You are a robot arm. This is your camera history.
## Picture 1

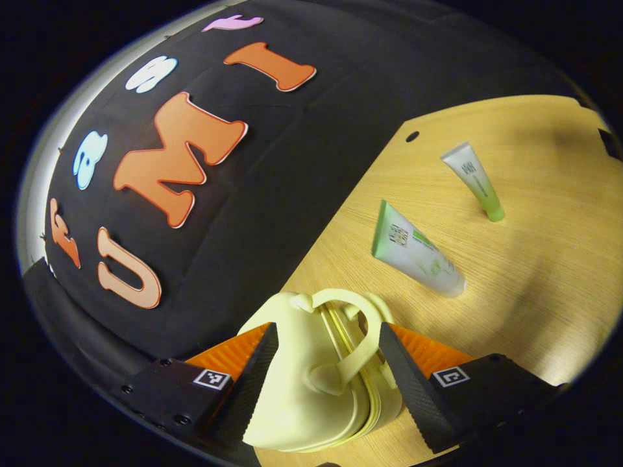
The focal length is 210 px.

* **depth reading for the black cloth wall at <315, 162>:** 63.8 centimeters
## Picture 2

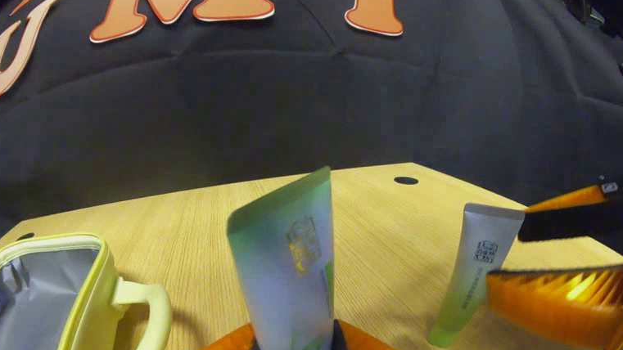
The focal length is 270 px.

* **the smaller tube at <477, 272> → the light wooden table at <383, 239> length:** 20.6 centimeters
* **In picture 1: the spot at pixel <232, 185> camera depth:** 58.7 centimeters
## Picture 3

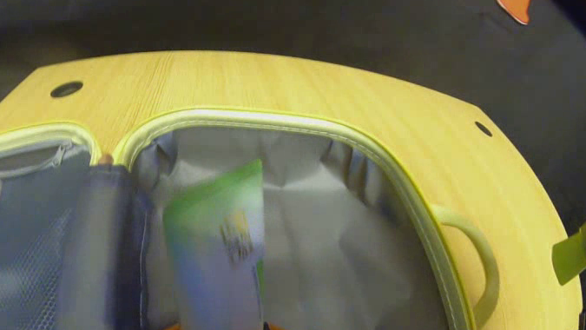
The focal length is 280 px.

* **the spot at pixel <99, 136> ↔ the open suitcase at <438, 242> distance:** 36.6 centimeters
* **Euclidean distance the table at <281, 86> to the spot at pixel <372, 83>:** 21.5 centimeters
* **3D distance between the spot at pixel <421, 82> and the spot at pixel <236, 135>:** 59.0 centimeters
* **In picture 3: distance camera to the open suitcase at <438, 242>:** 16.8 centimeters
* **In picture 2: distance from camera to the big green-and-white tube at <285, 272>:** 7.9 centimeters
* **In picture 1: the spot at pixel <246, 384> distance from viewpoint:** 6.9 centimeters
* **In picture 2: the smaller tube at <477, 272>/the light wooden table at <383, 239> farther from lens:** The light wooden table
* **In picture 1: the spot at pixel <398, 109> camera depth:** 56.3 centimeters
